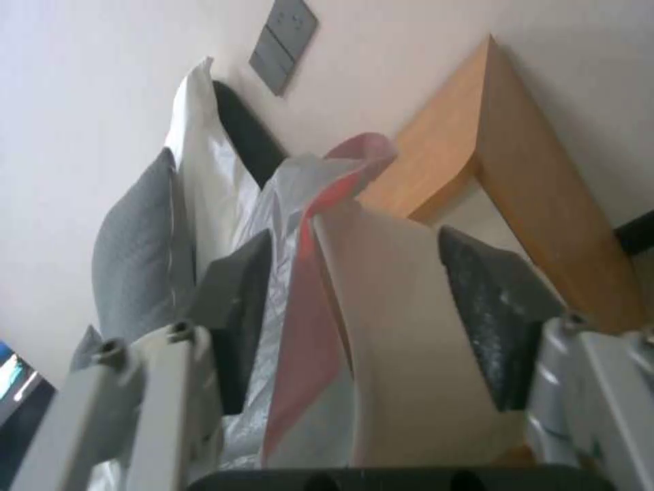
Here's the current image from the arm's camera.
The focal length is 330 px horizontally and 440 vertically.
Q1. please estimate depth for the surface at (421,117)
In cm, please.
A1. ~62.0 cm

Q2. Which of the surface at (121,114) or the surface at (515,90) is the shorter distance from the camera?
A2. The surface at (515,90)

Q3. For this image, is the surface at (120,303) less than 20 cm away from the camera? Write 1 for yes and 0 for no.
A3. 0

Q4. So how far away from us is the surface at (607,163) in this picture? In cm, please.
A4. ~59.2 cm

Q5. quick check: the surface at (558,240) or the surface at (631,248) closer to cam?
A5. The surface at (558,240)

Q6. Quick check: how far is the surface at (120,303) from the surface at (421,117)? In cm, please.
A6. ~55.1 cm

